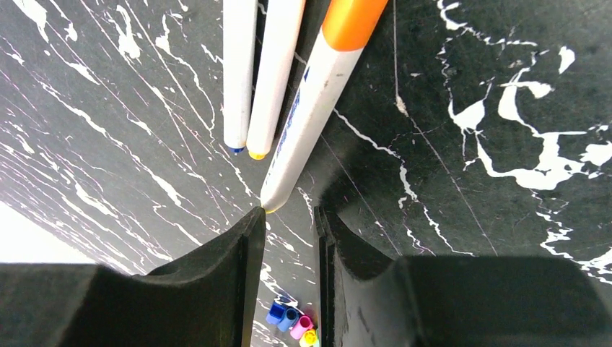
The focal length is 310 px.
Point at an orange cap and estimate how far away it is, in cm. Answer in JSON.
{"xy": [353, 14], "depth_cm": 7.3}
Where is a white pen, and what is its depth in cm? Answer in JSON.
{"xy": [243, 81], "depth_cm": 10.2}
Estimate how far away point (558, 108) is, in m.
0.079
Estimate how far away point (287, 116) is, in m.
0.115
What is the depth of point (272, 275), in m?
0.235
